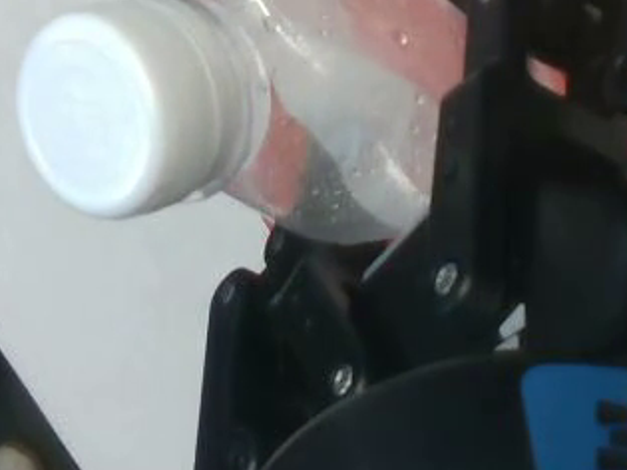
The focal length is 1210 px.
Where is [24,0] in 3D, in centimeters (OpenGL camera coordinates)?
(-13.8, 11.2, -57.2)

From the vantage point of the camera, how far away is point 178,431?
1.968 feet

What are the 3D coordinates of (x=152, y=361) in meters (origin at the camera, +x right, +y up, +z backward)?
(-0.079, -0.062, -0.596)

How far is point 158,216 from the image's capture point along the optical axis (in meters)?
0.567

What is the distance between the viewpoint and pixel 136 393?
60.6 centimetres

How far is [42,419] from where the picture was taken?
1.753 metres

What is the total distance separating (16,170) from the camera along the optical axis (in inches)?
23.66

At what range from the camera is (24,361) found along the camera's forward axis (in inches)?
25.05

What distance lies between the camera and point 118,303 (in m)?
0.596

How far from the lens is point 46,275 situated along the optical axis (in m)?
0.612

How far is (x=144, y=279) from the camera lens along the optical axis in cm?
58.4
